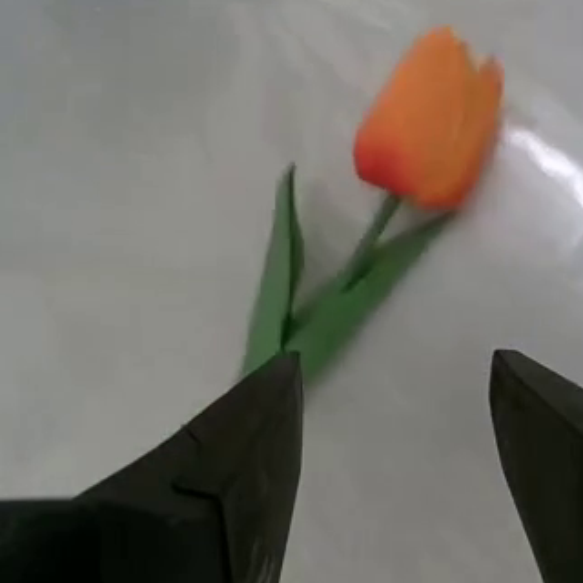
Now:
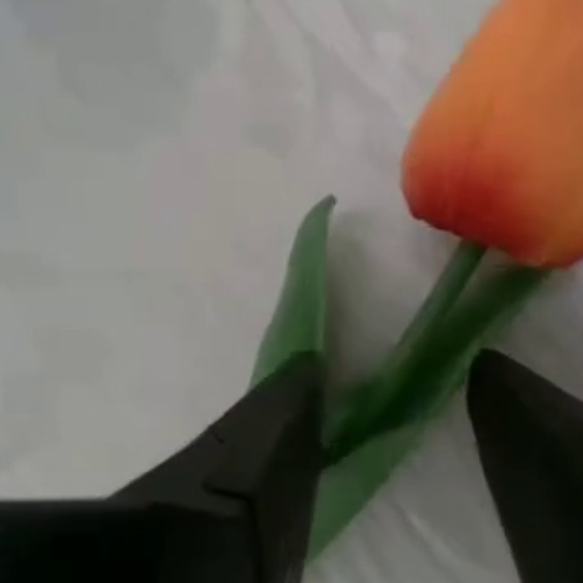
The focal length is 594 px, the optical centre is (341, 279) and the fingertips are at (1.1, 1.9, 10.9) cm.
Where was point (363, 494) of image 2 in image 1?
[326, 350]
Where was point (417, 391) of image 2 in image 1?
[362, 274]
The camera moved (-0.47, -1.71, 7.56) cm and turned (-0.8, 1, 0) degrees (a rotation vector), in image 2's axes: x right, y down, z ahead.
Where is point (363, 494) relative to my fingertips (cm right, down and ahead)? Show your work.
In image 1: (326, 350)
Lens distortion: small
With the camera's turn undone = (326, 350) rotated by (0.8, -1, 0) degrees = (316, 342)
Shift in y = 342 - 494 = -152 px
Pixels from centre = 342 - 279 = 63 px
Depth = (focal length * move down - pixels from centre * move ahead) / shift = (594 * (-1.71) - 63 * 7.56) / (-152) = (-1015.74 - 476.28) / (-152) = -1492.02 / (-152) = 9.8 cm
Right of the camera = (x - centre x) * depth / focal length = (363 - 341) * 9.8 / 594 = 0.4 cm
Down from the camera = (y - centre y) * depth / focal length = (494 - 279) * 9.8 / 594 = 3.5 cm
Offset = (right, down, depth) - fingertips = (0.4, 3.5, 9.8) - (1.1, 1.9, 10.9) = (-0.7, 1.6, -1.1) cm
If I closed now, would that point be between the fingertips? maybe
